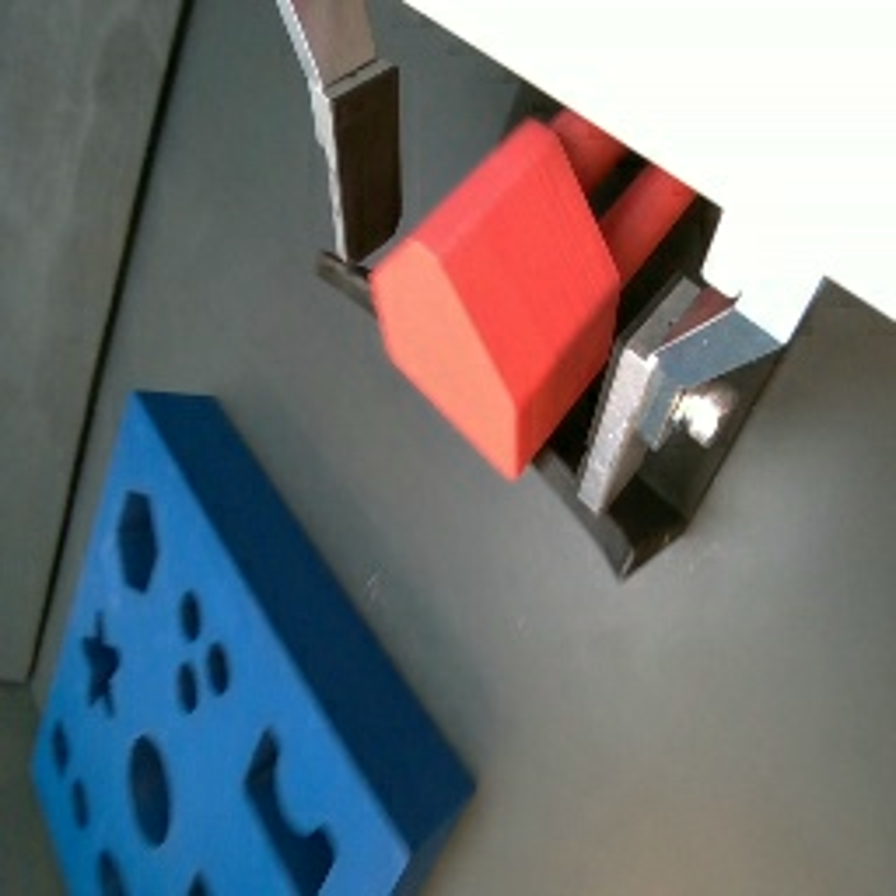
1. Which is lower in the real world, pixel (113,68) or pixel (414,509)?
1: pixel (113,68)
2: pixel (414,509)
2
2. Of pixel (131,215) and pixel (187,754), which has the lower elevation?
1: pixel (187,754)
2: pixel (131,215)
2
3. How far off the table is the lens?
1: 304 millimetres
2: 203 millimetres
2
